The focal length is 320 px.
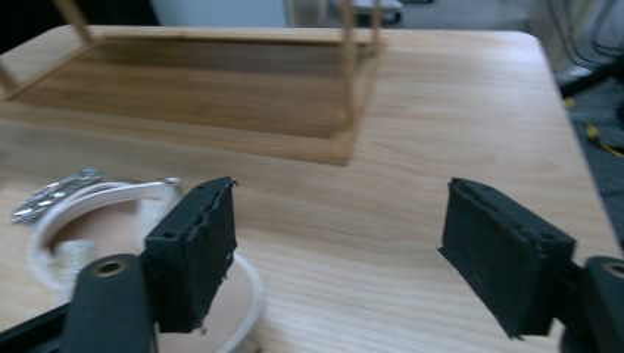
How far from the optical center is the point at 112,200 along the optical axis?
22.0 cm

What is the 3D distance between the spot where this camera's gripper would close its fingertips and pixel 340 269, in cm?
10.4

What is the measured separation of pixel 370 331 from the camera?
6.90 inches

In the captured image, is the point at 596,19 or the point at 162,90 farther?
the point at 596,19

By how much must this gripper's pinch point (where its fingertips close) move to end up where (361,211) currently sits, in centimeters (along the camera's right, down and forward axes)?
(2.8, 1.6, 11.9)

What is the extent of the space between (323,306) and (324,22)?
1992 millimetres

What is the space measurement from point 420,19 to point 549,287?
2.067m

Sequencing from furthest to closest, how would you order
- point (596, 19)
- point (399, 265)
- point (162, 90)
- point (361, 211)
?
1. point (596, 19)
2. point (162, 90)
3. point (361, 211)
4. point (399, 265)

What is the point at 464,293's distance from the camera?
0.602 ft

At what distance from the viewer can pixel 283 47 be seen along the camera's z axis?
0.420 meters

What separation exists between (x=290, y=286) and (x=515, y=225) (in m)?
0.152

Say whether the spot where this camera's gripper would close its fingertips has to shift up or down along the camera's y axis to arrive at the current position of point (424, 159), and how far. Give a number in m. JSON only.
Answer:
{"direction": "up", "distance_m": 0.023}

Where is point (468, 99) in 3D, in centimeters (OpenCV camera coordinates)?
(15.3, -7.5, 30.7)

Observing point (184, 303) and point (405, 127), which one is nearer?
point (184, 303)

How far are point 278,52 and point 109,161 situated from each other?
23.7 centimetres

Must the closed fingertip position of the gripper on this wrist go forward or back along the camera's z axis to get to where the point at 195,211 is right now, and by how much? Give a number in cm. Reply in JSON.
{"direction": "back", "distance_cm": 3.7}

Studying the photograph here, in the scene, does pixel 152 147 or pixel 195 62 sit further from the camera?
pixel 195 62

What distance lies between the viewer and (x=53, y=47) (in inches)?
20.50

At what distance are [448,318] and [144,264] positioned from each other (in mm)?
167

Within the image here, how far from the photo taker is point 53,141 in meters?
0.337

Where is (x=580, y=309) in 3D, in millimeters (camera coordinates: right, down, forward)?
(52, 26, 61)

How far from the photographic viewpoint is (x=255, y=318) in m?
0.187

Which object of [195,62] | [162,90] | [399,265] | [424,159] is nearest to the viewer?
[399,265]

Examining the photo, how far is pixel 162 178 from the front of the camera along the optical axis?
0.913 feet

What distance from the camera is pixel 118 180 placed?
28.4cm

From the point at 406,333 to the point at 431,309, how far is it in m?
0.020

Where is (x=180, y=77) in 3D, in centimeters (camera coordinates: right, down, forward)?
(-16.2, -12.4, 39.4)
